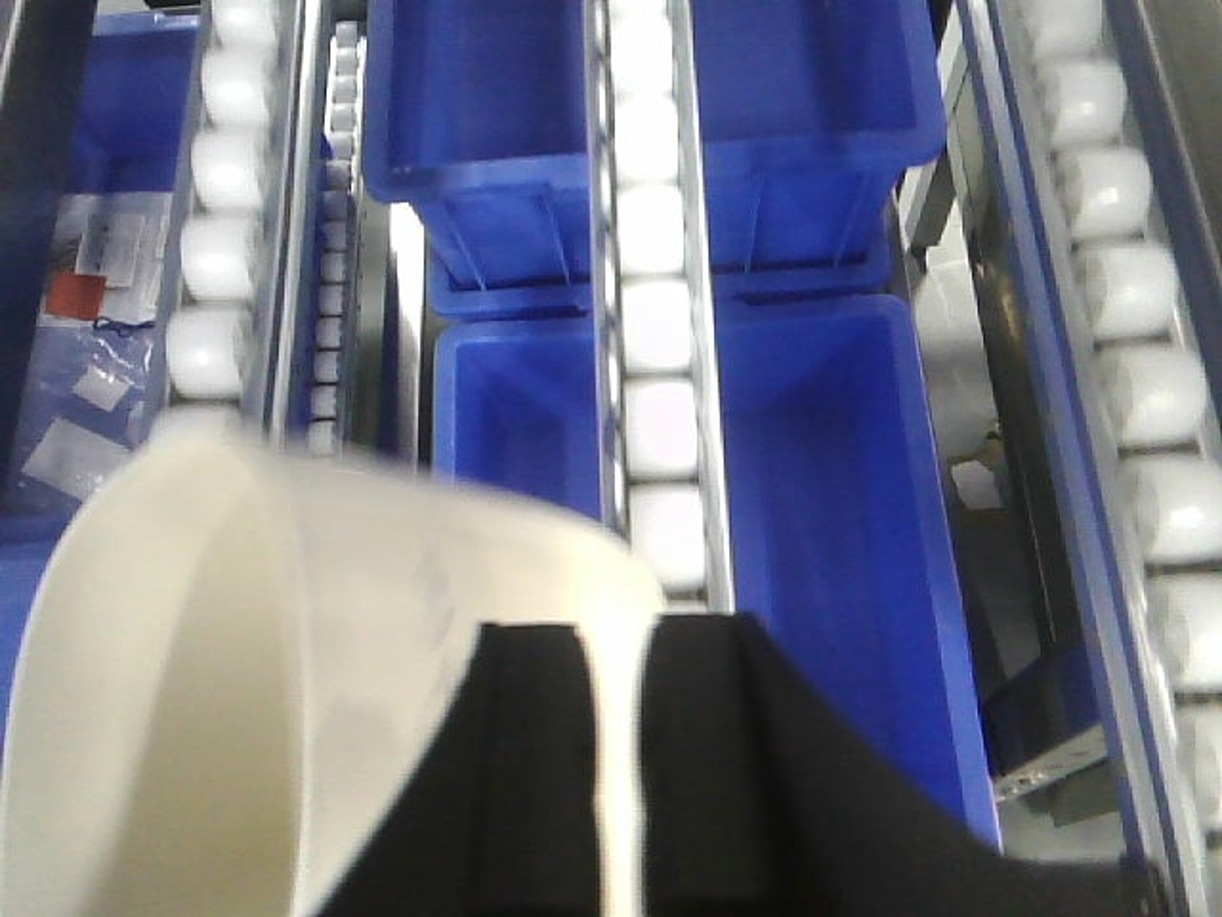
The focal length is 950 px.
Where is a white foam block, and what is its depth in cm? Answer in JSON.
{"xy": [1156, 386], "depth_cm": 28.4}
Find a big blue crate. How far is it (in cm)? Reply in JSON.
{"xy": [837, 516], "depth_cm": 80.3}
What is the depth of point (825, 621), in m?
0.783
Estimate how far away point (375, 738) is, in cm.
13.2
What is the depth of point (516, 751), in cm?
8.6
